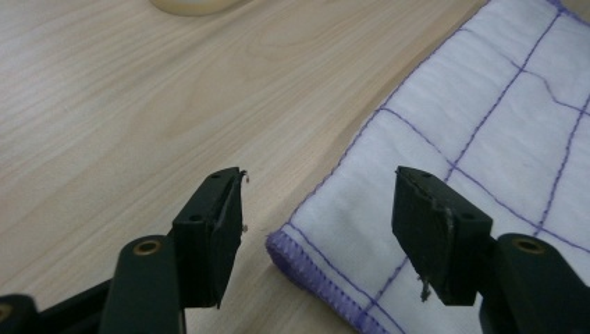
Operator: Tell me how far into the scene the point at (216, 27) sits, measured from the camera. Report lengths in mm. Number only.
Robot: 199
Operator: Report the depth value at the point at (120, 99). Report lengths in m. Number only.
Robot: 0.161
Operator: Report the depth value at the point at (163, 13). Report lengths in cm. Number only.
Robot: 20.2
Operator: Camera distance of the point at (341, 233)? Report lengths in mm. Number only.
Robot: 124
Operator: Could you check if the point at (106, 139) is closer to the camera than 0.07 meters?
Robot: no
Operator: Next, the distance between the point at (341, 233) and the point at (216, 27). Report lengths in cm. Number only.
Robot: 15.8
